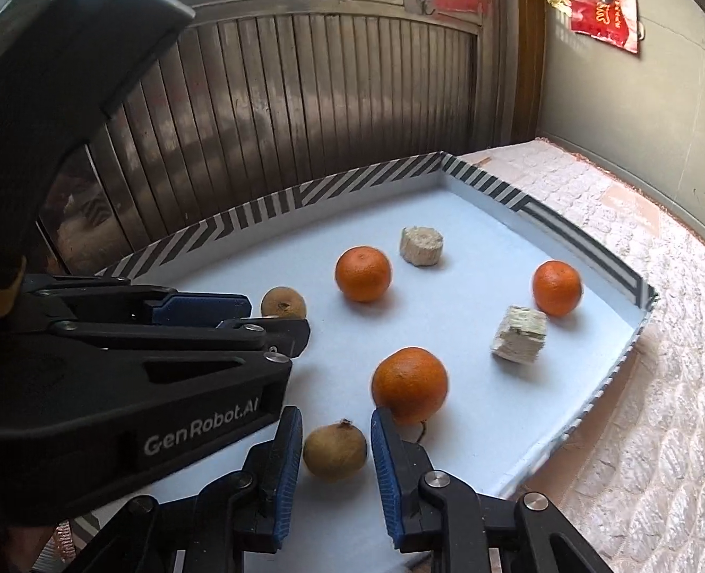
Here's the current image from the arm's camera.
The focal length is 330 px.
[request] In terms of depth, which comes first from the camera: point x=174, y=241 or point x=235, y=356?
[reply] The closer one is point x=235, y=356.
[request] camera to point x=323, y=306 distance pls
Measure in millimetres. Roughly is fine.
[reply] 188 millimetres from the camera.
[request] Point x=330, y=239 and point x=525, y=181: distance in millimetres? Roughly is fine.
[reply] About 263 millimetres.
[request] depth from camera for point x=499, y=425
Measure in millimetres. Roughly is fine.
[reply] The depth is 129 millimetres.
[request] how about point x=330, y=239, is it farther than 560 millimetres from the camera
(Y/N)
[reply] N
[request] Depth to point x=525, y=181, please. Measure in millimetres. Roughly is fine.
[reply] Estimated at 340 millimetres.
